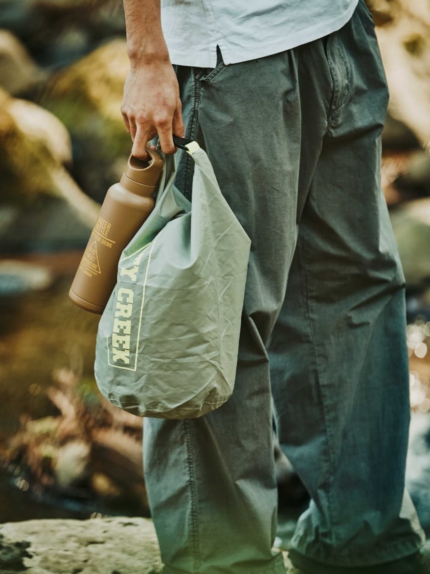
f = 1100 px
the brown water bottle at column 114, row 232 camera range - 165.4cm
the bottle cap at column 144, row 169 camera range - 164.1cm
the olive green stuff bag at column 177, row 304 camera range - 156.6cm
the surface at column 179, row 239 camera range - 159.8cm
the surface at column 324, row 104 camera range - 172.8cm
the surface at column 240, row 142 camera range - 166.0cm
